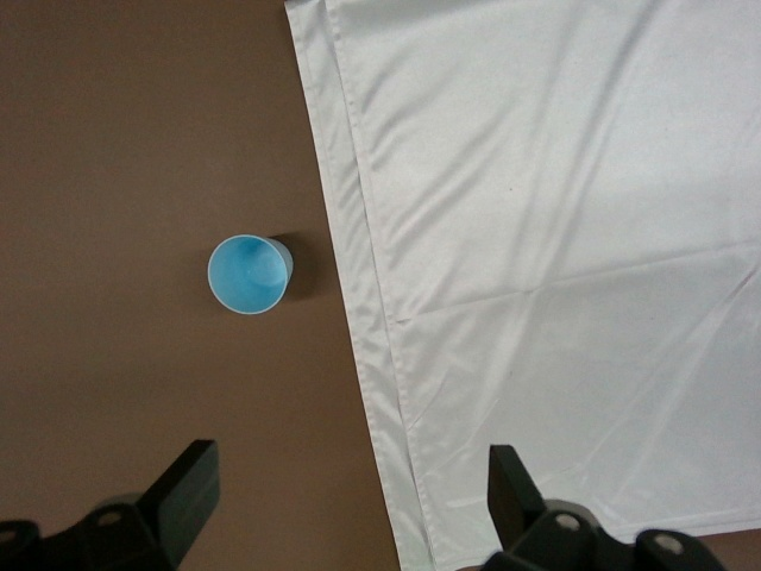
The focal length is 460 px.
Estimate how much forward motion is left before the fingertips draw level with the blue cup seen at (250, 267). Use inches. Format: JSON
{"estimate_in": 14.3}
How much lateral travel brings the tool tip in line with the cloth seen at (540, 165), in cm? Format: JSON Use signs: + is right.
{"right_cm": 17.9}
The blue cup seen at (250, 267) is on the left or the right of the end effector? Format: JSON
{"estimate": "left"}
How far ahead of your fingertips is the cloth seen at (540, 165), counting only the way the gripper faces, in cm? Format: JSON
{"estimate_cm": 35.1}
